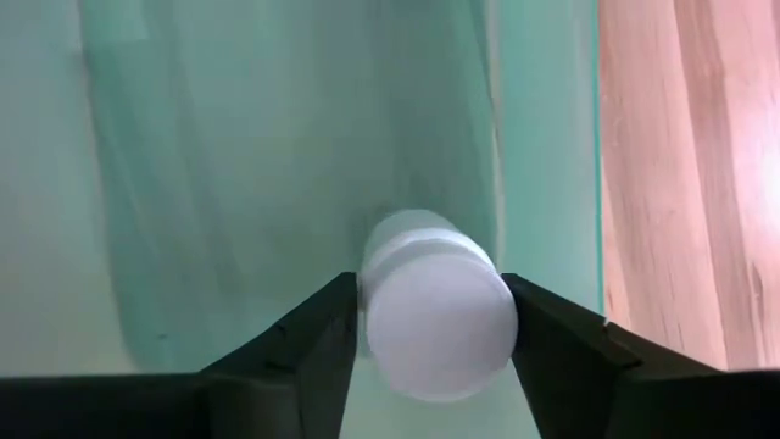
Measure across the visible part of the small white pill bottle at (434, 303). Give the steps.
Actual span: about 3.3 cm
Edges: (367, 337), (498, 272)
Apparent span = sqrt((498 - 367)^2 + (337 - 272)^2) = 146 px
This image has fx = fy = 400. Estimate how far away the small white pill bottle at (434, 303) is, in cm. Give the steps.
Distance = focal length * actual span / apparent span = 400 * 3.3 / 146 = 9.0 cm
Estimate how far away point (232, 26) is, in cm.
15.8
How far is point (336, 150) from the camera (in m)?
0.163
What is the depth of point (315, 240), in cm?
16.5
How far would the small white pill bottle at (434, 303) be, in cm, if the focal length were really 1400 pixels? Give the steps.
Distance = focal length * actual span / apparent span = 1400 * 3.3 / 146 = 31.6 cm
